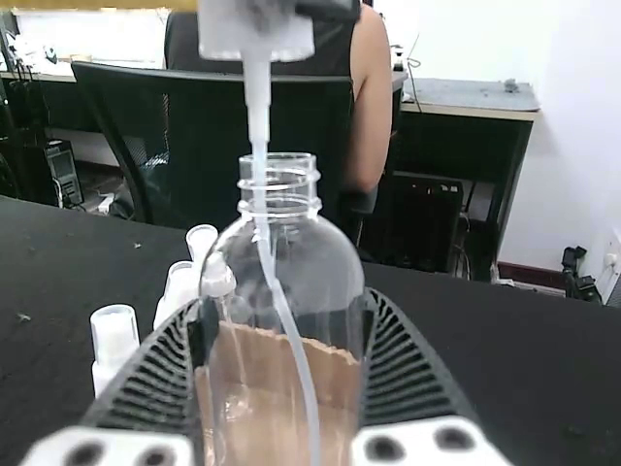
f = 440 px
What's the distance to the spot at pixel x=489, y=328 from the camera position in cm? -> 38.2
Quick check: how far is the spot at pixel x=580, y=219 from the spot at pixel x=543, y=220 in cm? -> 10.4
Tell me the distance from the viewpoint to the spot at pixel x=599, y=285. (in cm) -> 131.5
